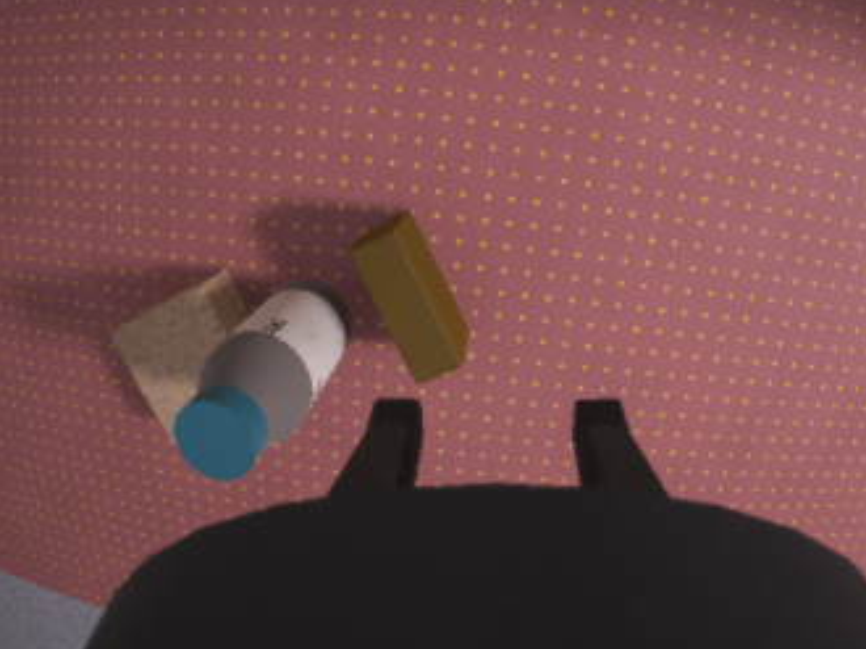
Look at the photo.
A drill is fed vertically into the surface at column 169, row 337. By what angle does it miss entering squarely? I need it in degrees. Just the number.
0
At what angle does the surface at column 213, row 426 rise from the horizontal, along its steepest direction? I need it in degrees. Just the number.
0
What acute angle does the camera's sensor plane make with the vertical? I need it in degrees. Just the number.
69
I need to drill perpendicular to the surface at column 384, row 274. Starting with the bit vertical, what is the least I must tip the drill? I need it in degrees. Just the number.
0
